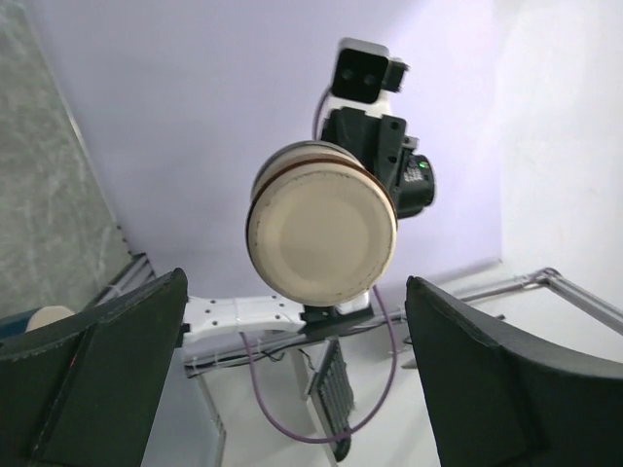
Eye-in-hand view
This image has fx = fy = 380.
Prompt: In this photo, does the spot at pixel 330,148 lie less than 9 cm from the point the shot was taken from? Write 1 for yes and 0 for no.
Response: 0

Prompt: Please compare the spot at pixel 89,256 and the spot at pixel 137,157 and say which is nearer to the camera. Tell me briefly.
Response: The spot at pixel 89,256, by the look of it.

Prompt: What's the camera's distance to the spot at pixel 369,93? Tell me briefly.
Response: Roughly 31.2 cm from the viewpoint.

